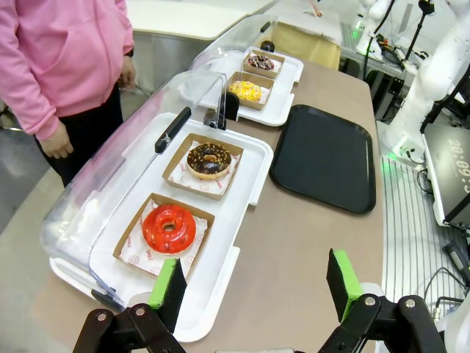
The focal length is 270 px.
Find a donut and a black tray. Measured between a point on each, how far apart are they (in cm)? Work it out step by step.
Donut: at (169, 228), depth ≈ 44.7 cm
Black tray: at (324, 157), depth ≈ 65.3 cm
Difference in the image plane ≈ 36.9 cm
Depth difference = 65.3 − 44.7 = 20.6 cm
Straight-line distance = √(difference in the image plane² + depth difference²) = √(36.9² + 20.6²) = 42.3 cm
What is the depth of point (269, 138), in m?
0.669
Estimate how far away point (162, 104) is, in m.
0.430
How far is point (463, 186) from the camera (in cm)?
68.7
